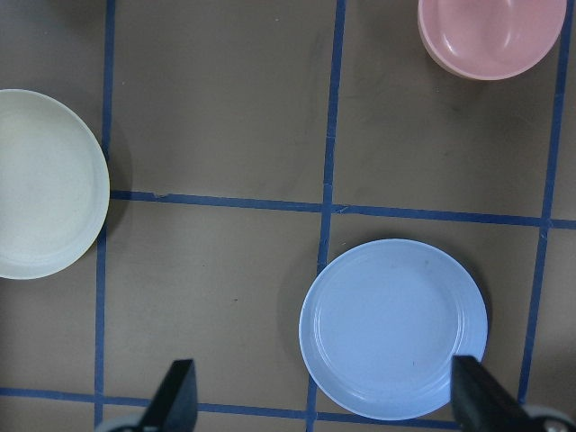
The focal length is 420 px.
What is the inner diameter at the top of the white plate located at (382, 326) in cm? 19 cm
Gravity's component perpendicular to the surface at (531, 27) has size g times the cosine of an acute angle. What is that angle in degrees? 54 degrees
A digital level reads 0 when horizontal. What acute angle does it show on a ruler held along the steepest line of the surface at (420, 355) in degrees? 1 degree
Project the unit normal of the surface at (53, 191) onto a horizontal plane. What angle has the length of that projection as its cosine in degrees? 89 degrees
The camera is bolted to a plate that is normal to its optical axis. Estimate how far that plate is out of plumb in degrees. 85 degrees
